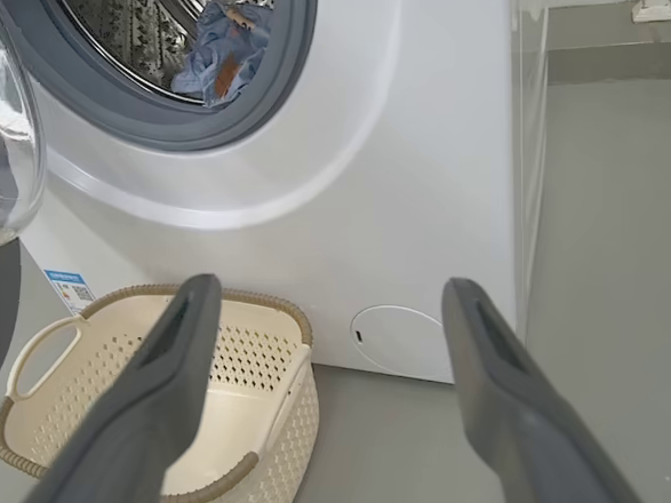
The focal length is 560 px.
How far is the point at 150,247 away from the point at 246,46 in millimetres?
231

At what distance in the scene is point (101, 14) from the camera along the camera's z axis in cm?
57.0

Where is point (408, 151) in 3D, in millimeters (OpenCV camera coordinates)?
(54, -73, 405)

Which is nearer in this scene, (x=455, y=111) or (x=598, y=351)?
(x=455, y=111)

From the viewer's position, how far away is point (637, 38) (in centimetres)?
99.4

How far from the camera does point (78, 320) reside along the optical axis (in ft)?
1.936

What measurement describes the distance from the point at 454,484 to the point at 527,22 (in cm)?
38.9

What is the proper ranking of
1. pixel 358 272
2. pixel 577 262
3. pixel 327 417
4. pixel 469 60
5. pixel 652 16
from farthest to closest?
pixel 652 16, pixel 577 262, pixel 327 417, pixel 358 272, pixel 469 60

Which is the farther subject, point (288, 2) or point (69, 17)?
point (69, 17)

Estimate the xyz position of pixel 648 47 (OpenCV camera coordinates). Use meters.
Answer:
(0.565, -0.367, 0.992)

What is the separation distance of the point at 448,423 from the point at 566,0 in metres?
0.900

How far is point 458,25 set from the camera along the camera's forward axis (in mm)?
334

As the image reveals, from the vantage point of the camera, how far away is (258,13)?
56.3cm

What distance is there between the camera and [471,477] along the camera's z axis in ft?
1.697

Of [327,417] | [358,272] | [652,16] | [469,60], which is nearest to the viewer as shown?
[469,60]

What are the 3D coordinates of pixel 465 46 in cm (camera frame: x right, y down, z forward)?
(8.1, -12.8, 34.1)

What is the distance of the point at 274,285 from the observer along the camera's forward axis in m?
0.557

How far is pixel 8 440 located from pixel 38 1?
0.404 m

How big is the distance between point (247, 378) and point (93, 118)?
0.321 m

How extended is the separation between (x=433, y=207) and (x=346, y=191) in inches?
2.75

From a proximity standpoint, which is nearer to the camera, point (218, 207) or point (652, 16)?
point (218, 207)

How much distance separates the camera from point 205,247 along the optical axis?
554 millimetres

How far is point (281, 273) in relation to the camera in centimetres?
54.2
